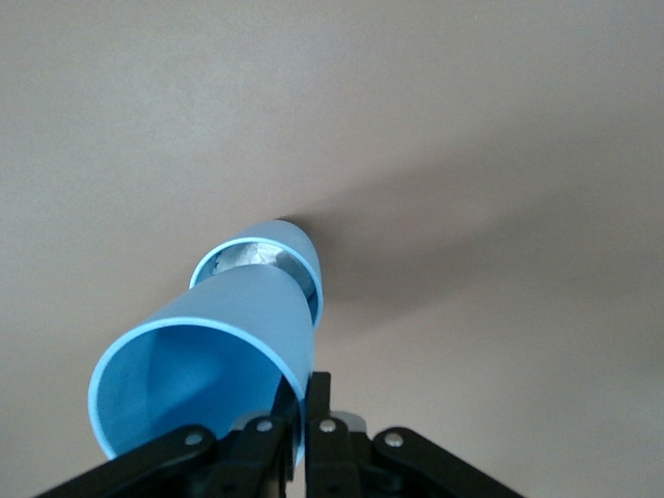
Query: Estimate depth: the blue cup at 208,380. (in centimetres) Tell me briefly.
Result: About 19.5 cm.
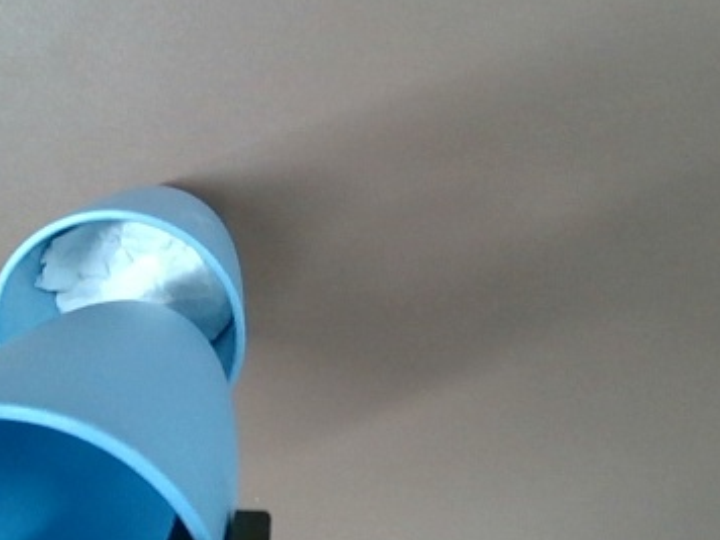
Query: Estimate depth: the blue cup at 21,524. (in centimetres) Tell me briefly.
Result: About 18.9 cm.
